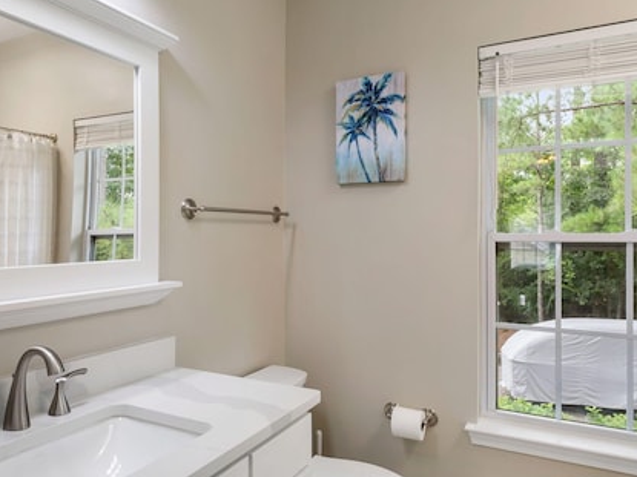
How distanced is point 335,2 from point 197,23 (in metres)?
0.73

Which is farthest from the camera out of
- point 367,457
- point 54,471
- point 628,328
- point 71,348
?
point 367,457

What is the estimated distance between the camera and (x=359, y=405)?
2.09 meters

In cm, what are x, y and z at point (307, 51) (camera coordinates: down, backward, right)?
(-87, -221, -5)

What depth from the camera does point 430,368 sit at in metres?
1.95

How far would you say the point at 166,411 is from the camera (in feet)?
3.79

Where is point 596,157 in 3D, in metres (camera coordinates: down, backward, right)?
(-0.30, -1.80, 1.03)

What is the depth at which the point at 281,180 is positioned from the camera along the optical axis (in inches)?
88.5

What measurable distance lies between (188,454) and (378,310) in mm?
1259

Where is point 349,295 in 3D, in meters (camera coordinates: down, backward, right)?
(0.25, -2.12, 0.13)

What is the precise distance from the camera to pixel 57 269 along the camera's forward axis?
121cm

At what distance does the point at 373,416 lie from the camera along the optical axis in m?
2.06

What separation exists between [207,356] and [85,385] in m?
0.55

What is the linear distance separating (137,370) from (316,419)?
40.8 inches

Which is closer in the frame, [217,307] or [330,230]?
[217,307]

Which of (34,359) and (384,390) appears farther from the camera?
(384,390)

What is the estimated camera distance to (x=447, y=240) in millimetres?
1925

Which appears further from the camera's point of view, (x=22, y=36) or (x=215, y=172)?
(x=215, y=172)

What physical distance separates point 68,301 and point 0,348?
0.18 meters

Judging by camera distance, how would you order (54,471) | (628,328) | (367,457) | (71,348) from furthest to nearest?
(367,457), (628,328), (71,348), (54,471)

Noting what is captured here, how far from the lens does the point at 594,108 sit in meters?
1.81

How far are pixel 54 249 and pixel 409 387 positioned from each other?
4.74 ft

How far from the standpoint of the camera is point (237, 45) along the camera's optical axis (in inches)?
75.9
